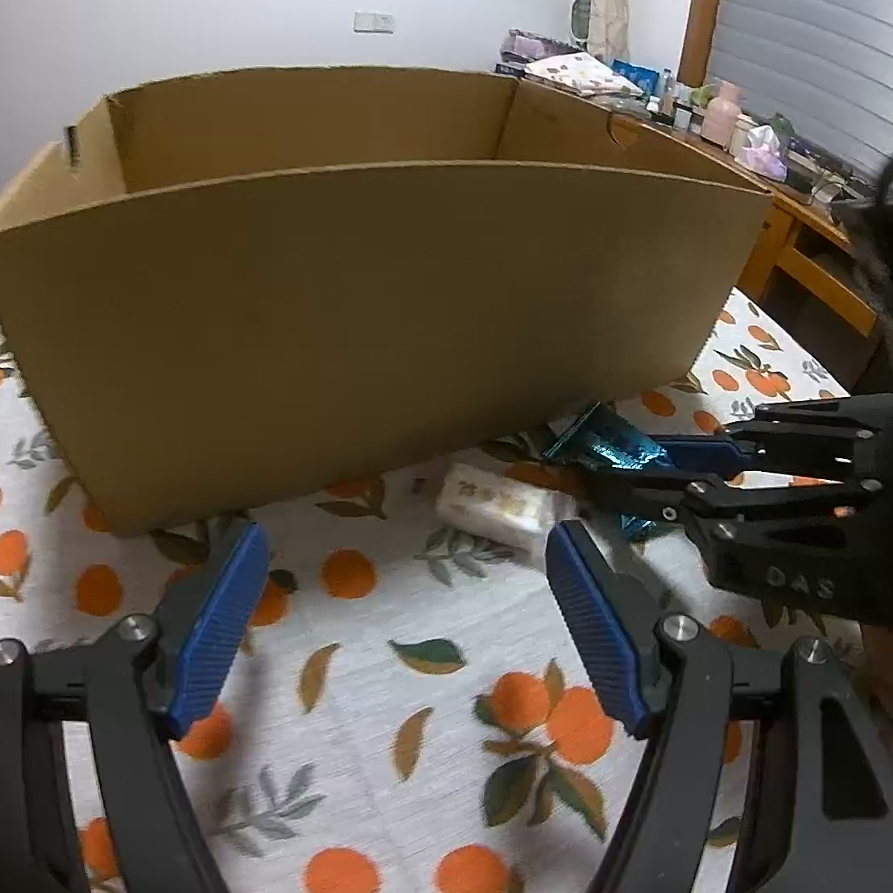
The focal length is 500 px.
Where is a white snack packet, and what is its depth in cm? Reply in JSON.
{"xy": [502, 505], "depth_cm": 16.8}
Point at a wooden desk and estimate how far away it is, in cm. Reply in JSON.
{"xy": [792, 219], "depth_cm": 91.8}
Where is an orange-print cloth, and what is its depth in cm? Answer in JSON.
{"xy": [382, 670], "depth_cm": 13.6}
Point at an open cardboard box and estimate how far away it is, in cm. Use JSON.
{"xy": [365, 316], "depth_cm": 13.1}
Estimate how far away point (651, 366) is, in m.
0.228
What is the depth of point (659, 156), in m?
0.232
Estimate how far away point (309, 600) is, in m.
0.151
